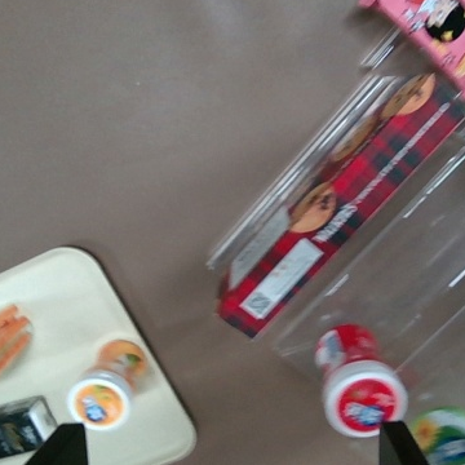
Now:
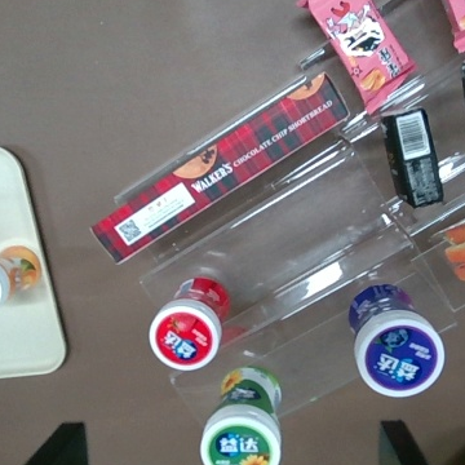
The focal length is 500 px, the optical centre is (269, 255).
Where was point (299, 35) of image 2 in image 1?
[355, 33]
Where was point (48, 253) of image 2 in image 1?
[148, 339]
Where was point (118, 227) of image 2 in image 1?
[245, 304]
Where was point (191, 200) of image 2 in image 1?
[319, 253]
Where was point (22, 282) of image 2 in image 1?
[134, 377]
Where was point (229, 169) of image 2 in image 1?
[352, 209]
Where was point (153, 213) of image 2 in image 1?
[279, 278]
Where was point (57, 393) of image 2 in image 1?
out of view
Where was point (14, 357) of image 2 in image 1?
[142, 449]
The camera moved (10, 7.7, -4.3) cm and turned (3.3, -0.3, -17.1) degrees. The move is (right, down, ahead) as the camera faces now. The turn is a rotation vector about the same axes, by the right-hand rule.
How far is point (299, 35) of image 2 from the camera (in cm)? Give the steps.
In image 1: (355, 33)
Lens distortion: small
With the camera's turn undone = (355, 33) rotated by (-3.3, 0.3, 17.1) degrees = (412, 100)
Disparity in x = 412 - 299 = 113 px
Pixels from centre = 412 - 269 = 143 px
Depth = (focal length · move right - pixels from centre · move ahead) / disparity = (500 · 10 - 143 · (-4.3)) / 113 = (5000 - (-614.9)) / 113 = 5614.9 / 113 = 49.7 cm
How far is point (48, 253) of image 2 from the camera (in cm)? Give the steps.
In image 1: (148, 339)
Lens distortion: small
With the camera's turn undone = (148, 339) rotated by (-3.3, 0.3, 17.1) degrees = (126, 329)
Disparity in x = 126 - 48 = 78 px
Pixels from centre = 126 - 269 = -143 px
Depth = (focal length · move right - pixels from centre · move ahead) / disparity = (500 · 10 - (-143) · (-4.3)) / 78 = (5000 - 614.9) / 78 = 4385.1 / 78 = 56.2 cm
